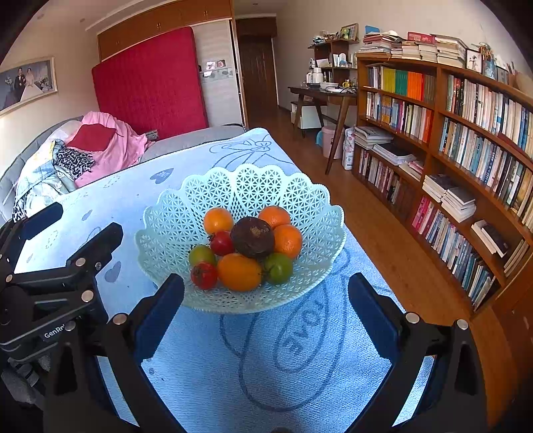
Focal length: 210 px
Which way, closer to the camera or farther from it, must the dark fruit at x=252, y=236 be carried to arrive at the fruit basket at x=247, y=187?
farther

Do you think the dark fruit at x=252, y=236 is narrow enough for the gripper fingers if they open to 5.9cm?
yes

